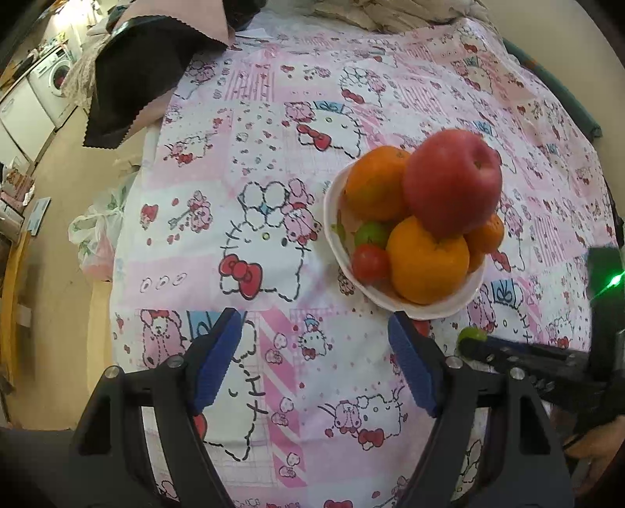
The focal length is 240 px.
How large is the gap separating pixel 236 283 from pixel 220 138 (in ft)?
0.67

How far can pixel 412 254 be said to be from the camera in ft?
0.60

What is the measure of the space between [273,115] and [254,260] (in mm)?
223

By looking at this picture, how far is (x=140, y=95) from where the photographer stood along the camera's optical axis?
0.848 ft

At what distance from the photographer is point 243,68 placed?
0.34 meters

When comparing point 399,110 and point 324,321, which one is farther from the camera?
point 399,110

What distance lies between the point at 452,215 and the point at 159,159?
34.1 centimetres

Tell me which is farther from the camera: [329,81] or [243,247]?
[329,81]

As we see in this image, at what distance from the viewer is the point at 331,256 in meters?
0.23

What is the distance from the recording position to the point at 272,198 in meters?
0.25

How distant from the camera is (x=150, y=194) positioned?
237mm

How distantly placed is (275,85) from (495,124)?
50.0 centimetres

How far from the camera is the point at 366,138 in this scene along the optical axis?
0.31m

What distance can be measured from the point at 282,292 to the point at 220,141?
0.21 m

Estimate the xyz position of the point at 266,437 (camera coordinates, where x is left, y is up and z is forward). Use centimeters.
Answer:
(4.0, -15.7, 15.3)

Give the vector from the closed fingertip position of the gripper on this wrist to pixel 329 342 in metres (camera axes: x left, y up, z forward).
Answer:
(-0.014, -0.046, 0.067)

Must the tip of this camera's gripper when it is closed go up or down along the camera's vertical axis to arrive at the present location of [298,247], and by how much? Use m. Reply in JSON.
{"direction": "up", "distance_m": 0.037}

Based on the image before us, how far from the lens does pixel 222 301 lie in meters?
0.19

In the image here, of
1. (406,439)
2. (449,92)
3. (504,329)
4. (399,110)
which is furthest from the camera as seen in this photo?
(449,92)

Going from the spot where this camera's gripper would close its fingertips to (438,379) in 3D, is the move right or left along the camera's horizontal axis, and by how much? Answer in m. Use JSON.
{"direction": "right", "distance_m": 0.042}

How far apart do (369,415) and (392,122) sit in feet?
1.30

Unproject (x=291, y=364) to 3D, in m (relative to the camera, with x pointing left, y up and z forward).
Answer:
(0.019, -0.094, 0.183)

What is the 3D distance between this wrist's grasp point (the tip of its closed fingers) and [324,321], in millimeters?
79

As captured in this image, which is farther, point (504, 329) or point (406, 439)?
point (504, 329)

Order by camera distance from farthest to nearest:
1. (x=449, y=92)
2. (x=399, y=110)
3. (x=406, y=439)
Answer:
(x=449, y=92) → (x=399, y=110) → (x=406, y=439)

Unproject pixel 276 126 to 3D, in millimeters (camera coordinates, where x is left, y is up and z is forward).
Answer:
(52, 170, 297)

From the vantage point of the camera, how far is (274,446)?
150mm
